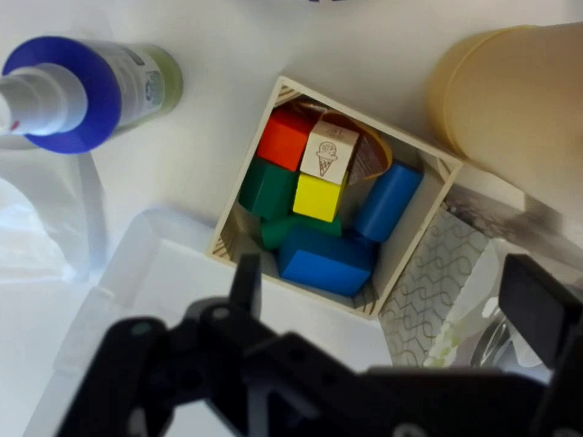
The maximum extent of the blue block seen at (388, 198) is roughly 6 cm.
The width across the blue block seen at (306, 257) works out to 4 cm.
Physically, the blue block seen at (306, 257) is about 7 cm in length.
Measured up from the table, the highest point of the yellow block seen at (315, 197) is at 5 cm.
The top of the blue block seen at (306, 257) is 6 cm above the table.
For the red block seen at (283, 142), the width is 3 cm.
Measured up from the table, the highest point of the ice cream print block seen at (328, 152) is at 5 cm.
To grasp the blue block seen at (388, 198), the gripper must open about 3 cm.
